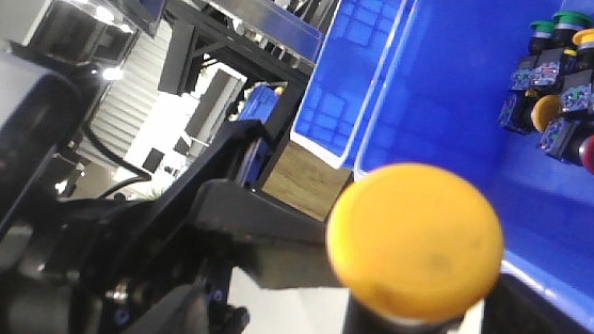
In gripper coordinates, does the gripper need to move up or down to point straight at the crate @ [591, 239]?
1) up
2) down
2
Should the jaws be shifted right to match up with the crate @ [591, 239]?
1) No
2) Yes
2
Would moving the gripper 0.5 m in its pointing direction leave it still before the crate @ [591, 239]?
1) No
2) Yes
1
